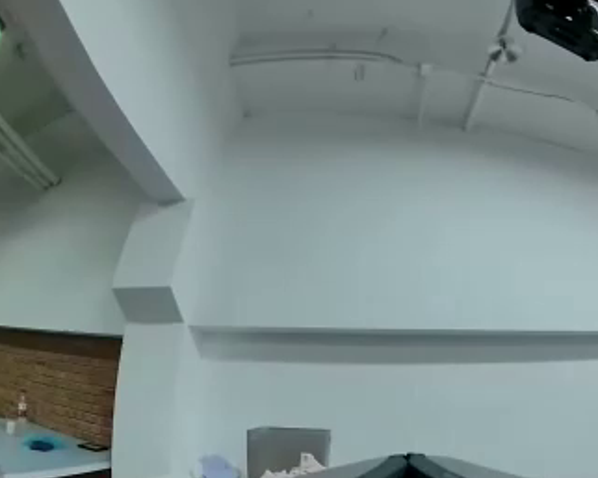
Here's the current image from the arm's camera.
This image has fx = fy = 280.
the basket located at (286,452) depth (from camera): 0.95 meters
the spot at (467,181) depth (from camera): 1.56 meters
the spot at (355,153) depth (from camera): 1.83 meters
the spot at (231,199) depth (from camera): 1.82 meters
